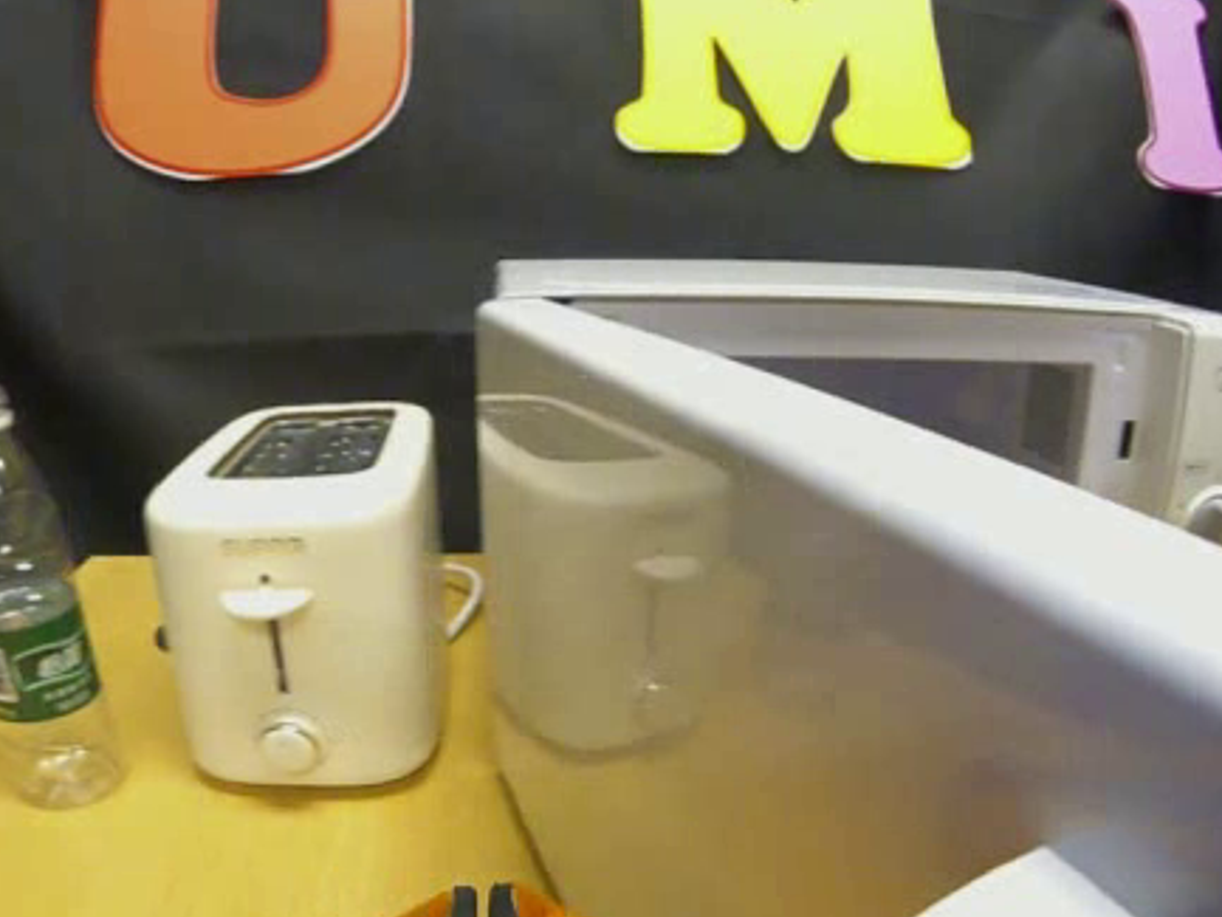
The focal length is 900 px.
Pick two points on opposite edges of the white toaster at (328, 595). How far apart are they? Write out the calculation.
Real size ≈ 12.2 cm
Opposite edges: (159, 606), (440, 588)
Apparent size = √((440 − 159)² + (606 − 588)²) = 282 px
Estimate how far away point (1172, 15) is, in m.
0.630
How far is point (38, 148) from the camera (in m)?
0.606
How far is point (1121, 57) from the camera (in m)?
0.652
